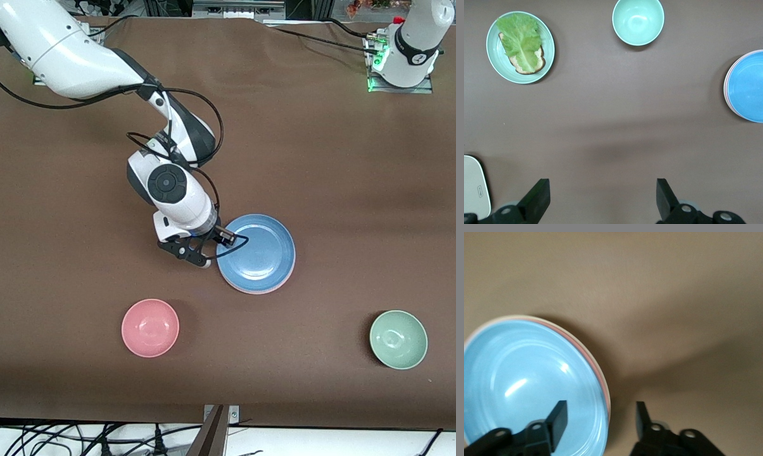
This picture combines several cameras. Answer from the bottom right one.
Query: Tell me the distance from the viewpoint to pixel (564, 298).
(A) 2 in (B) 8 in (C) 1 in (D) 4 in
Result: (B)
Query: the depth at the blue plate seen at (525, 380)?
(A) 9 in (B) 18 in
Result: (A)
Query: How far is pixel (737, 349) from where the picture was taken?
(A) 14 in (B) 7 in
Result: (B)
